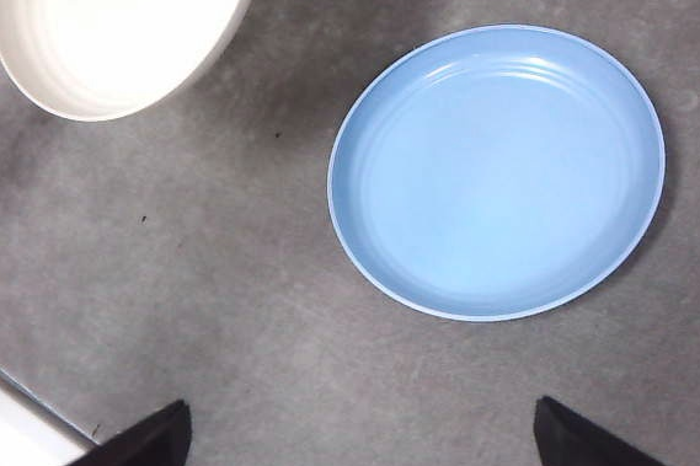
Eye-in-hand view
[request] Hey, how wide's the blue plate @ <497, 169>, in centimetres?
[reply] 20.0 cm.
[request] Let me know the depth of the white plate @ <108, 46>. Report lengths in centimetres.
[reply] 36.1 cm.
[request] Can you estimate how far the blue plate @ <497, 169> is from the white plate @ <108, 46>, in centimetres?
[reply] 26.4 cm.
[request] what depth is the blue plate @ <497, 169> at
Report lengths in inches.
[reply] 14.1 in.
